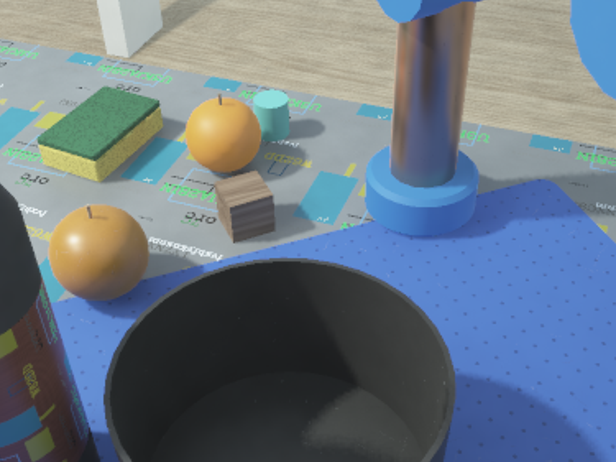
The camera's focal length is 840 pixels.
depth at the block at pixel (245, 206) = 24.1 inches.
the pot at pixel (285, 443) depth from viewpoint = 19.1 inches.
the spot at (332, 32) vs the sponge at pixel (101, 133) nearer = The sponge at pixel (101, 133).
camera range gap the spot at (383, 78) over the spot at (128, 278) = 57.7 inches.
distance from camera to the spot at (271, 365) = 20.5 inches.
the sponge at pixel (101, 133) to the pot at pixel (285, 443) straight line = 13.1 inches.
the block at pixel (245, 206) to the spot at (281, 426) dist = 7.2 inches.
